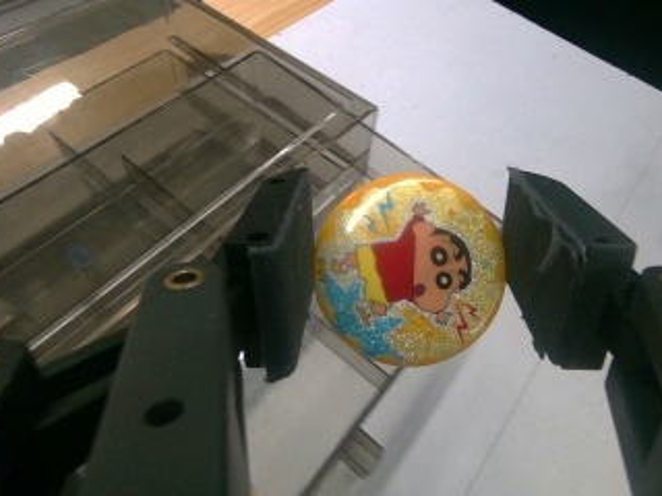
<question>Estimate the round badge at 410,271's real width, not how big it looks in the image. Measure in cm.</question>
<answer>3.8 cm</answer>
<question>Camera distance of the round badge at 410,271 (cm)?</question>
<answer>9.0 cm</answer>
